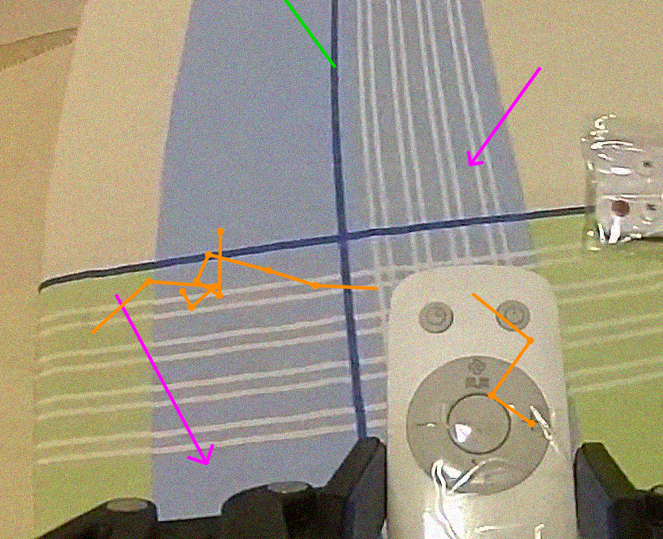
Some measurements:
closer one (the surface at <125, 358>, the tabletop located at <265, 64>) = The surface at <125, 358>.
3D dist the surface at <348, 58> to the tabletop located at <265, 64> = 38 mm.
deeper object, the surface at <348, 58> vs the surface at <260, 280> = The surface at <348, 58>.
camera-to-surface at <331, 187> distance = 296 mm.
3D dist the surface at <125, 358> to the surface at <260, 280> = 60 mm.
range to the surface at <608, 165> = 275 mm.
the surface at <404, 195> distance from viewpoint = 290 mm.
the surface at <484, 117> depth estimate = 304 mm.
